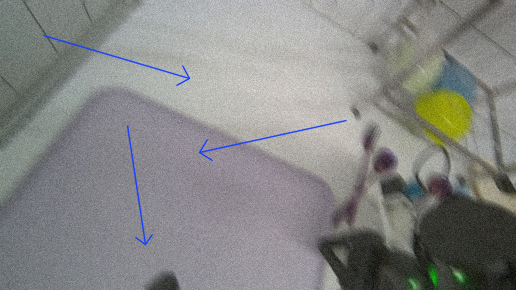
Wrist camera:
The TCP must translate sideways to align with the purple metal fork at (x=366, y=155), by 20.7 cm to the right.
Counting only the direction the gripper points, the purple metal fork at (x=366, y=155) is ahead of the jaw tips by 31.6 cm.
